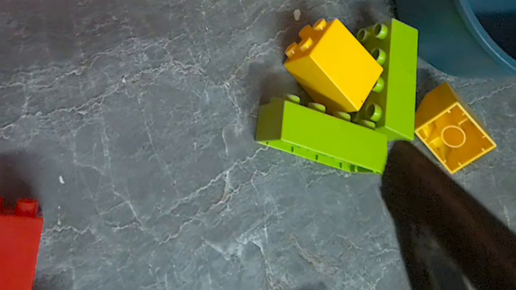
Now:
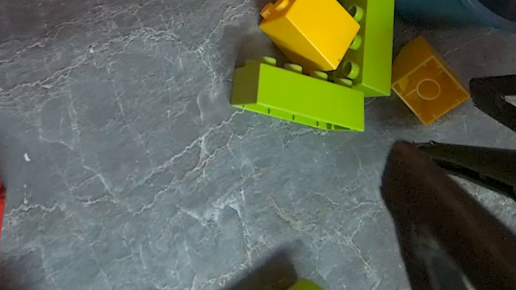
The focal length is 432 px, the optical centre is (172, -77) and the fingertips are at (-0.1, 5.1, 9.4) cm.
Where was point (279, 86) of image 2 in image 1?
[303, 125]
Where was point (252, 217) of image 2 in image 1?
[275, 255]
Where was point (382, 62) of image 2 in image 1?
[405, 105]
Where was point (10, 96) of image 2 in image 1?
[48, 120]
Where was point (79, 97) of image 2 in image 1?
[111, 125]
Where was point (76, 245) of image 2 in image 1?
[105, 270]
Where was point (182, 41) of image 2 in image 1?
[208, 76]
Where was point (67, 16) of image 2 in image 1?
[102, 46]
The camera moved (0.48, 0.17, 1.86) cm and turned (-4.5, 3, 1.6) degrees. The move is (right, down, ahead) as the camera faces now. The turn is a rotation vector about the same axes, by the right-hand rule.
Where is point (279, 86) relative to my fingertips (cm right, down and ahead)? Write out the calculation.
Match in image 1: (303, 125)
Lens distortion: small
With the camera's turn undone = (303, 125) rotated by (4.5, -3, -1.6) degrees = (280, 79)
Disparity in y = 79 − 86 = -7 px, too small to triangulate
Depth by eye ≈ 22.3 cm
Right of the camera ≈ 5.6 cm
Down from the camera ≈ 7.9 cm
From the fingertips = (right, down, depth) − fingertips = (5.6, 7.9, 22.3) − (-0.1, 5.1, 9.4) = (5.7, 2.8, 12.9) cm
Would the fingertips close on that exact spot? no
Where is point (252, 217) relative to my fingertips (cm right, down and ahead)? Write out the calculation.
Match in image 1: (275, 255)
Lens distortion: small
With the camera's turn undone = (275, 255) rotated by (4.5, -3, -1.6) degrees = (255, 198)
Disparity in y = 198 − 217 = -19 px
Pixels from centre = 198 − (-77) = 275 px
Depth = (focal length × move down − pixels from centre × move ahead) ÷ disparity = (432 × 0.17 − 275 × 1.86) ÷ (-19) = (73.44 − 511.5) ÷ (-19) = -438.06 ÷ (-19) = 23.1 cm
Right of the camera ≈ 4.3 cm
Down from the camera ≈ 14.8 cm
From the fingertips = (right, down, depth) − fingertips = (4.3, 14.8, 23.1) − (-0.1, 5.1, 9.4) = (4.4, 9.7, 13.7) cm
Would the fingertips close on that exact spot? no
